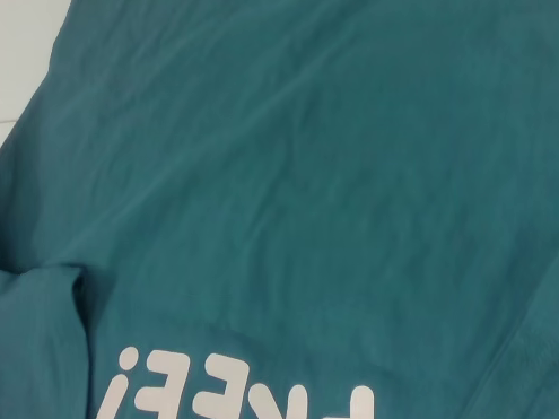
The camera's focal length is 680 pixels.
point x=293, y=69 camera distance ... 438 mm.
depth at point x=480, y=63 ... 369 mm.
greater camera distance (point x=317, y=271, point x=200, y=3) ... Point x=200, y=3.
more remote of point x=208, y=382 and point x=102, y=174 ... Point x=102, y=174.
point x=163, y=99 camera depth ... 488 mm.
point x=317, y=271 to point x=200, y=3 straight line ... 252 mm.
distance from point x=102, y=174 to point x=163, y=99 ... 67 mm.
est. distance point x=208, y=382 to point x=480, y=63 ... 227 mm.
